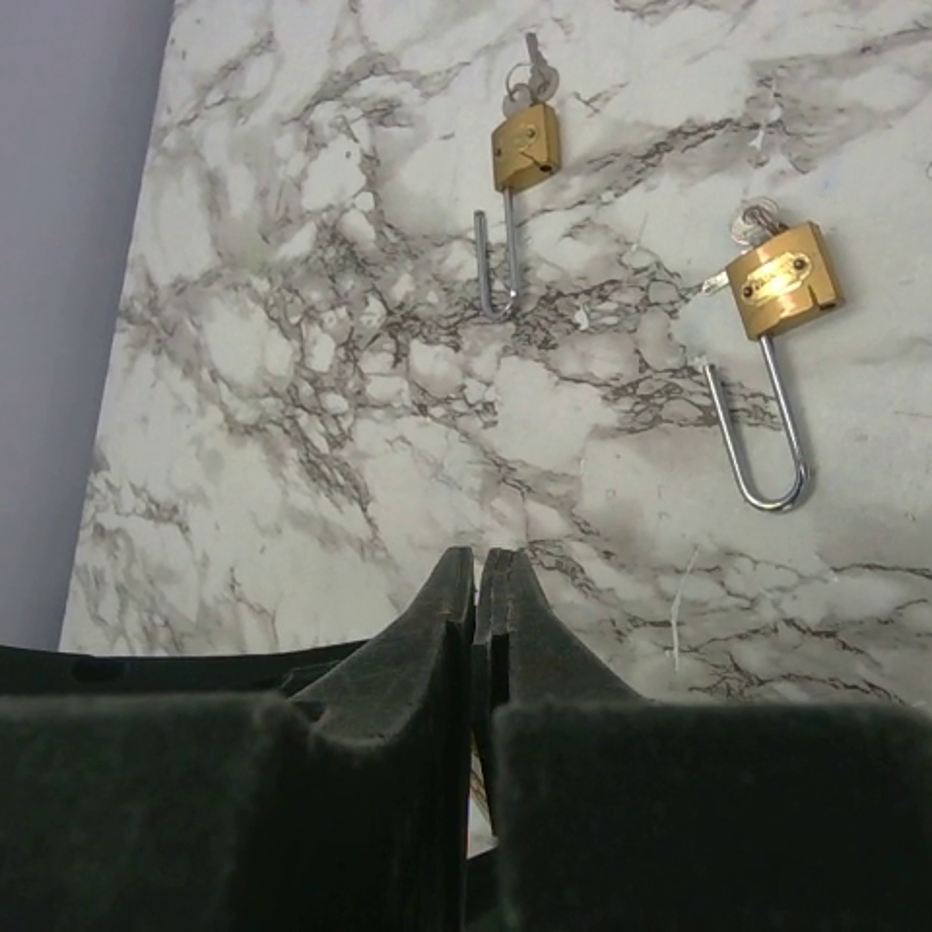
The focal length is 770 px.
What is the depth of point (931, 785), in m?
0.03
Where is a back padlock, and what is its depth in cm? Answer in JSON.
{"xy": [781, 282], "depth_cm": 22.9}
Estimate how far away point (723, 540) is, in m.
0.25
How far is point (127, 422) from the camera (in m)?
0.57
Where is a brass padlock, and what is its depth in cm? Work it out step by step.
Position in the image: (523, 144)
Edges: (523, 110), (528, 187)
Span in pixels = sqrt((528 - 523)^2 + (187 - 110)^2) = 77 px
True span ≈ 3.0 cm
Distance from the camera = focal length * true span / span in pixels = 770 * 3.0 / 77 = 30.0 cm
